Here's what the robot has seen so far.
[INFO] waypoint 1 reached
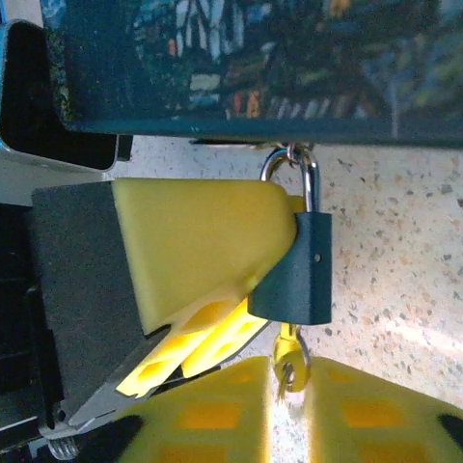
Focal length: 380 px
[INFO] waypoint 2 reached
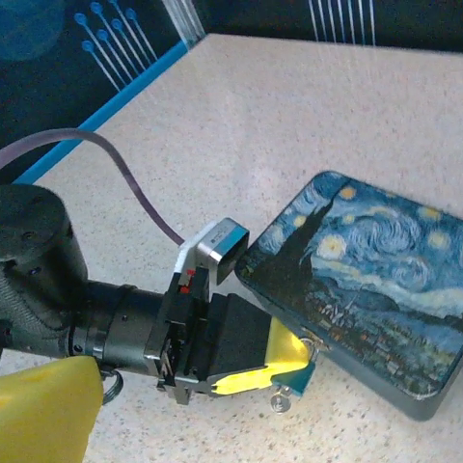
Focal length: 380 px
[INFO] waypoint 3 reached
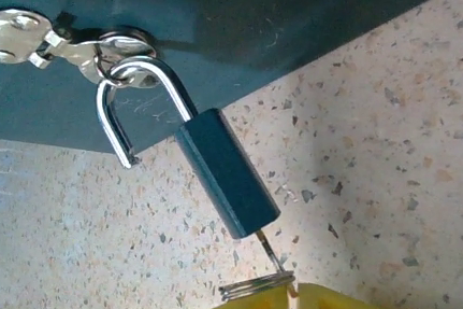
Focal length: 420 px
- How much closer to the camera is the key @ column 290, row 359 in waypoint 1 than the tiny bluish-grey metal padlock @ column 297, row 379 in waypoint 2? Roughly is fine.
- 16cm
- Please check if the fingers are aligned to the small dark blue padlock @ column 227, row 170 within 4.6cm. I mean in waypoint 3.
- yes
